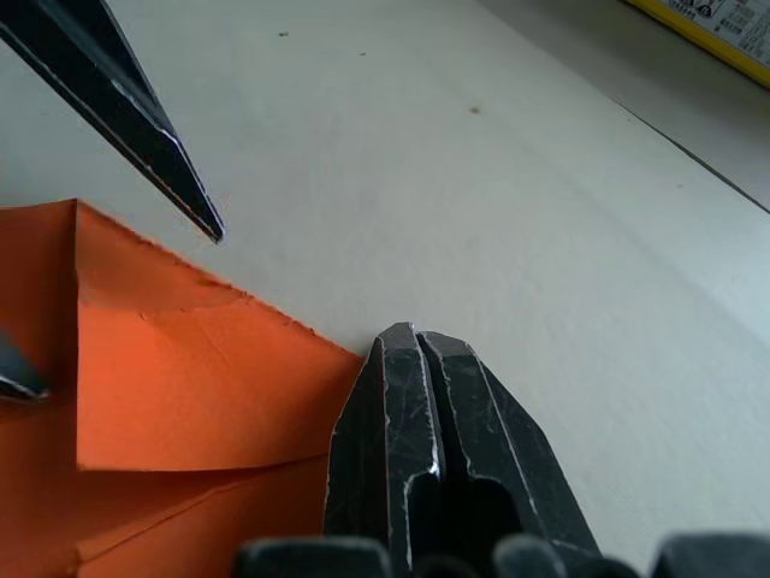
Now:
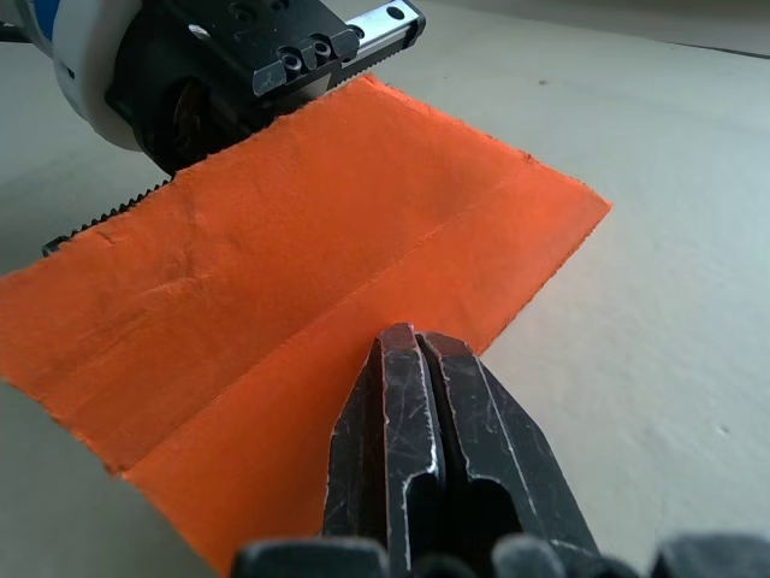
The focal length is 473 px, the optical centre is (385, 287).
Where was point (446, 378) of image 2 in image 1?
on the gripper
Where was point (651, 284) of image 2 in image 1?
hidden
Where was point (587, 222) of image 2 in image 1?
hidden
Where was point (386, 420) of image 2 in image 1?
on the gripper
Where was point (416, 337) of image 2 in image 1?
on the gripper
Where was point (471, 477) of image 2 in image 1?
on the gripper
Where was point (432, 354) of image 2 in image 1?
on the gripper
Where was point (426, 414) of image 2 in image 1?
on the gripper
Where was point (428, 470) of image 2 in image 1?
on the gripper
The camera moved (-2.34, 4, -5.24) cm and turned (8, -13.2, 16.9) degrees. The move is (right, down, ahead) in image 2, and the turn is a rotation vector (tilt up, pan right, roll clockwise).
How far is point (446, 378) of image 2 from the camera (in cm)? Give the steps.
In image 1: it moves with the camera, so can't triangulate
Depth by eye ~ 7.3 cm
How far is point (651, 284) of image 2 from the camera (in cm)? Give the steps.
In image 1: hidden, so can't triangulate
Depth by eye ~ 13.5 cm
